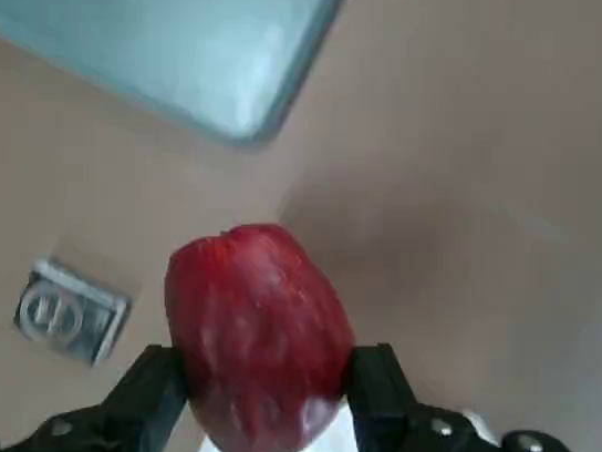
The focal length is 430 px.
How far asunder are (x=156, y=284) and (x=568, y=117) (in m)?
0.346

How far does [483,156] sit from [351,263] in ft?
0.428

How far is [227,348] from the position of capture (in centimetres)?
12.2

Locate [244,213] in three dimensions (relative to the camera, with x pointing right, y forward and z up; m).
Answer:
(-0.045, 0.337, 0.010)

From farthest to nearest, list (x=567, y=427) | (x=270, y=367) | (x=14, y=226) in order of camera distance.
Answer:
1. (x=567, y=427)
2. (x=14, y=226)
3. (x=270, y=367)

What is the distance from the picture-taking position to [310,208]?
336 mm

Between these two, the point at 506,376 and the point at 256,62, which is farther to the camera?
the point at 506,376

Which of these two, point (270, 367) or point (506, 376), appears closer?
point (270, 367)

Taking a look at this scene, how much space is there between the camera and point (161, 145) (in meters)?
0.328

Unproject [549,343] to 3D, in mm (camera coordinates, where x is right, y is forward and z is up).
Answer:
(205, 353, -97)

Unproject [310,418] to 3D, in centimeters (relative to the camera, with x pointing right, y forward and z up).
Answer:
(0.3, 12.6, -5.7)

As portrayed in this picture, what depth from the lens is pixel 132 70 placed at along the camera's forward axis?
12.52 inches

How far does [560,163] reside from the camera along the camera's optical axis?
0.329 m

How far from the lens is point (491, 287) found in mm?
345

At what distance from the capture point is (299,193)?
0.334 metres

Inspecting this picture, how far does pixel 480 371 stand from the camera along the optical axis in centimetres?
35.7

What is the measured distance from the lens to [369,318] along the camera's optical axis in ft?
1.149

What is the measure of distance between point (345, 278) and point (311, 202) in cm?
6.8

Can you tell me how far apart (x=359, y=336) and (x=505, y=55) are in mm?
244

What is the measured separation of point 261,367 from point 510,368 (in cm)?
31.0

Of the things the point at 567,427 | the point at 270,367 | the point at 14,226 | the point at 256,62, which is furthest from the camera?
the point at 567,427

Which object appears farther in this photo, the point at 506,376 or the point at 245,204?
the point at 506,376

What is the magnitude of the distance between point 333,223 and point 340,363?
21.1 centimetres
